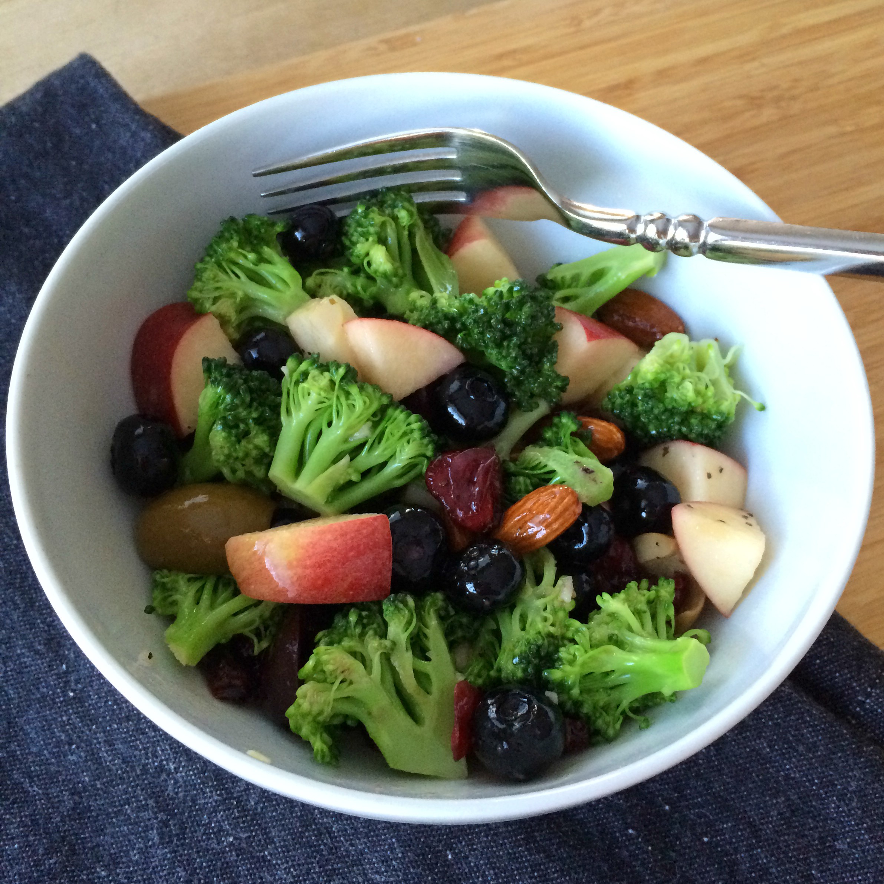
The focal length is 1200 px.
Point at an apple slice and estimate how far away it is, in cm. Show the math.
Pixel: (315, 561)
Edge pixels: (228, 565), (391, 556)
Size in the image = √((391 - 228)² + (565 - 556)²) = 163 px
Physical size ≈ 2.8 cm
Distance from the camera = focal length · physical size / size in the image = 1200 · 2.8 / 163 = 20.6 cm
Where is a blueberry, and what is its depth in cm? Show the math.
Pixel: (517, 732)
Edge pixels: (500, 688), (534, 776)
Size in the image = √((534 - 500)² + (776 - 688)²) = 94 px
Physical size ≈ 1.6 cm
Distance from the camera = focal length · physical size / size in the image = 1200 · 1.6 / 94 = 20.4 cm
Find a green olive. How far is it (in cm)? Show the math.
Pixel: (199, 525)
Edge pixels: (137, 546), (271, 500)
Size in the image = √((271 - 137)² + (546 - 500)²) = 142 px
Physical size ≈ 2.6 cm
Distance from the camera = focal length · physical size / size in the image = 1200 · 2.6 / 142 = 22.0 cm
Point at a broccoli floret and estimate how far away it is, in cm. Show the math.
Pixel: (384, 684)
Edge pixels: (370, 603), (398, 769)
Size in the image = √((398 - 370)² + (769 - 603)²) = 168 px
Physical size ≈ 2.9 cm
Distance from the camera = focal length · physical size / size in the image = 1200 · 2.9 / 168 = 20.7 cm
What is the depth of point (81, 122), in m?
0.271
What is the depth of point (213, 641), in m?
0.214
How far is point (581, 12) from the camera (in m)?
0.287
